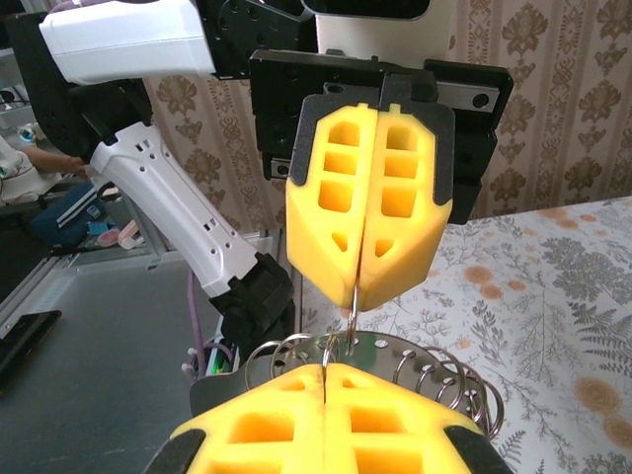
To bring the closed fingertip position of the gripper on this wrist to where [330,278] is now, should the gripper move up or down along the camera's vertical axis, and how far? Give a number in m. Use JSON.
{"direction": "up", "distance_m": 0.023}

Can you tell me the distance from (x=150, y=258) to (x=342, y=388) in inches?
30.79

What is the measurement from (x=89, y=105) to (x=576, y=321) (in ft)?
1.965

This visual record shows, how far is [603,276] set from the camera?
21.17 inches

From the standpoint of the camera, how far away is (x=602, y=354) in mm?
441

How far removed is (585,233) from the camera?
61.7cm

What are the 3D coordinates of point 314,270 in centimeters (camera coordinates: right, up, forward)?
(-0.1, -1.0, 11.9)

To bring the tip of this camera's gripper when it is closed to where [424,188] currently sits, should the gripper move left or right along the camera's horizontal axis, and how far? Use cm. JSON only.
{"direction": "right", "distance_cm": 3.1}

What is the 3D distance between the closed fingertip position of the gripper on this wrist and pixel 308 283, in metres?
0.544

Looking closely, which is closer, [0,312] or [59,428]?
[59,428]

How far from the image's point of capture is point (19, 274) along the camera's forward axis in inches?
32.54

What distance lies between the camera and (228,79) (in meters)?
0.255

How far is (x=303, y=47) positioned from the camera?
217 mm

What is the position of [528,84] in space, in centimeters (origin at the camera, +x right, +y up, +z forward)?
(35.3, 25.6, 64.1)

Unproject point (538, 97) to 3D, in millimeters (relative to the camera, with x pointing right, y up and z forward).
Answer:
(376, 239, 653)

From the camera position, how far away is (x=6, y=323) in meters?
0.682

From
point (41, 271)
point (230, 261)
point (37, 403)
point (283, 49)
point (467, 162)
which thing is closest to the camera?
point (467, 162)

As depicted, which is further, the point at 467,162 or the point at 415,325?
the point at 415,325

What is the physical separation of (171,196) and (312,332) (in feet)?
0.896

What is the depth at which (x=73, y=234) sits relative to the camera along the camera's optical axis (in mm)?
867

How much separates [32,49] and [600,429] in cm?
62.6

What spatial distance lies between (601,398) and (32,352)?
78.3 centimetres

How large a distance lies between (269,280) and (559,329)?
36.6cm

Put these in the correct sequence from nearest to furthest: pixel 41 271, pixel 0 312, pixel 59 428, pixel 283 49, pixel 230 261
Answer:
pixel 283 49
pixel 230 261
pixel 59 428
pixel 0 312
pixel 41 271

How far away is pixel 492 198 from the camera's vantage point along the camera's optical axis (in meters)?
0.763

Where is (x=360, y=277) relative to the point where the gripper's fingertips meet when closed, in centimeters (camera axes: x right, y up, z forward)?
(1.0, 2.4, 1.3)

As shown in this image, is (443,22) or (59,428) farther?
(59,428)
